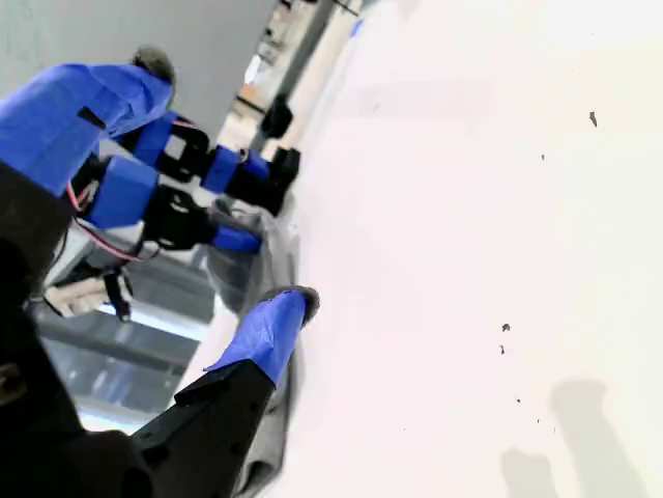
### If I'm looking through this camera, how far away is pixel <467, 421>? Report lengths in centimetres.
Around 17.8 centimetres.

### Camera distance of pixel <481, 387>? Report lengths in centimetres.
Around 17.8 centimetres.

### depth from camera for pixel <442, 240>
Report lengths in centimetres.
Around 23.5 centimetres.

### pixel <287, 162> further from lens than pixel <391, 474>
True or false?
True.

